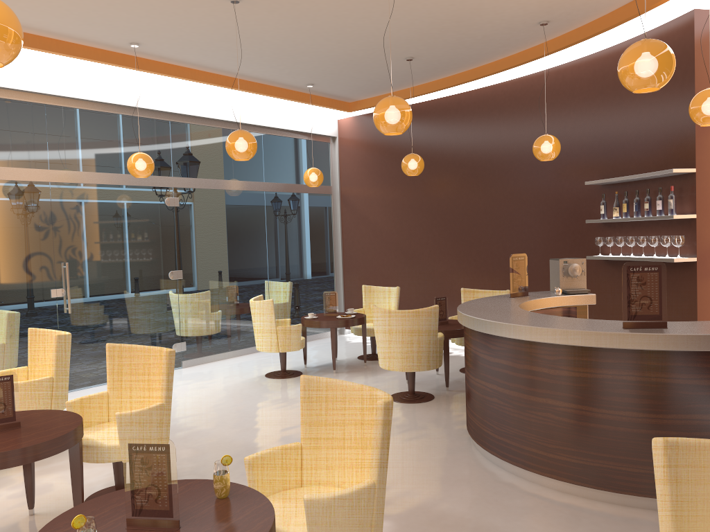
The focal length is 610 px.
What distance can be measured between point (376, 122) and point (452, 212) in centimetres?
488

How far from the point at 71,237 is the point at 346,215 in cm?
475

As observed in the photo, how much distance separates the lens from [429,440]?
517cm

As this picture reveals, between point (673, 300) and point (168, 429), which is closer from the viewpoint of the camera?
point (168, 429)

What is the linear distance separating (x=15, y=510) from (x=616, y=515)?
3849 millimetres

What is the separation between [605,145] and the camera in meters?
7.17

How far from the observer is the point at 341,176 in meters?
10.8

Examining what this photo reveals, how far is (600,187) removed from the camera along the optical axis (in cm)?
727

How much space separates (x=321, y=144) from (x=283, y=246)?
1985 millimetres

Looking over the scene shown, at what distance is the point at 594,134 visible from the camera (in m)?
7.31

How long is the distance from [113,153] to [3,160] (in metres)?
1.30

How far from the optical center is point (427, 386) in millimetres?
6990

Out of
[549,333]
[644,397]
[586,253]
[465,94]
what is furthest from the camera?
[465,94]

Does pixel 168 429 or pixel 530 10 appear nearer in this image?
pixel 168 429

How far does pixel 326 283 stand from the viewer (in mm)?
10718

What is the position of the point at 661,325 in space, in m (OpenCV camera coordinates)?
(1.89, 0.37, 3.80)

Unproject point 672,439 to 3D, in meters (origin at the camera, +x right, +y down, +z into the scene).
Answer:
(1.07, 0.58, 2.07)

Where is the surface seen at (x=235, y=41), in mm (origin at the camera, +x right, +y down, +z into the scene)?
(-1362, -2553, 6999)

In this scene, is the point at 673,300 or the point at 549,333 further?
the point at 673,300

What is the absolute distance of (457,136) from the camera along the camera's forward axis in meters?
9.15

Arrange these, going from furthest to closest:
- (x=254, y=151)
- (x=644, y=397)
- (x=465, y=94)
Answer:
(x=465, y=94), (x=254, y=151), (x=644, y=397)

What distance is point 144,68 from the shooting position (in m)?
7.49

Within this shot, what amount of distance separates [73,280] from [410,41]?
4907 millimetres
